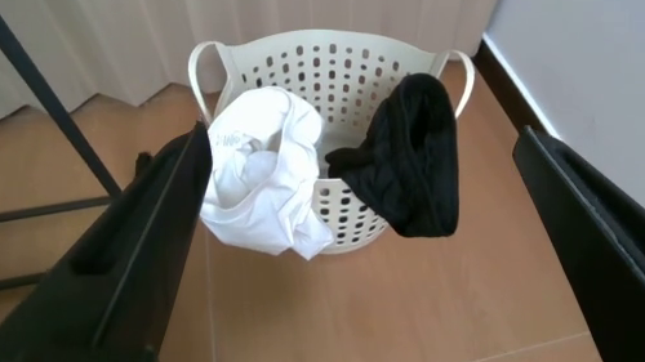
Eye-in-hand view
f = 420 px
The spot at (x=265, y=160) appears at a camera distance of 0.610 metres.
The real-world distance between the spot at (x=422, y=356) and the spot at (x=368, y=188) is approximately 0.384 metres.
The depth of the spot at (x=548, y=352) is 0.789 metres.
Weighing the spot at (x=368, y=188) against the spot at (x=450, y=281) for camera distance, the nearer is the spot at (x=368, y=188).
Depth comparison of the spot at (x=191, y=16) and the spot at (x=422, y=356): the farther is the spot at (x=191, y=16).
